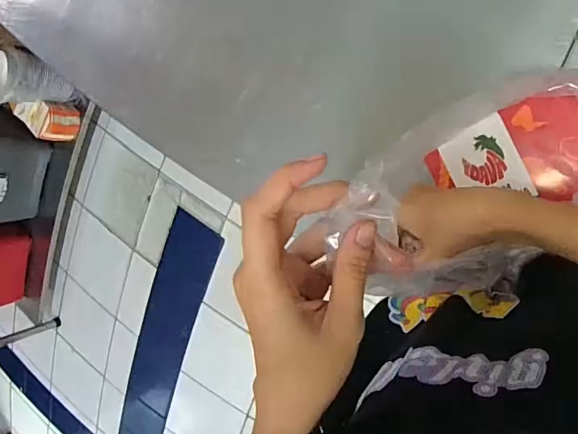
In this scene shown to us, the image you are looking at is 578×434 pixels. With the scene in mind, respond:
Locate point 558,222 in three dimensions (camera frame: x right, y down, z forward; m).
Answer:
(0.178, 0.007, 0.300)

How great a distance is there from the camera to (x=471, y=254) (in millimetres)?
344

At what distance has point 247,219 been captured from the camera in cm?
23.1

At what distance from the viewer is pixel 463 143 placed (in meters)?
0.42

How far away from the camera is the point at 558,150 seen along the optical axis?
389 mm

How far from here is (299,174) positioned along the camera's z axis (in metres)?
0.23

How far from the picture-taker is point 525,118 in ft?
1.30

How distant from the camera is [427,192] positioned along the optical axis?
1.188ft

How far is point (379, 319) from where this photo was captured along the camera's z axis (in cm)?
45.8

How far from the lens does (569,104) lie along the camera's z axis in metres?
0.38
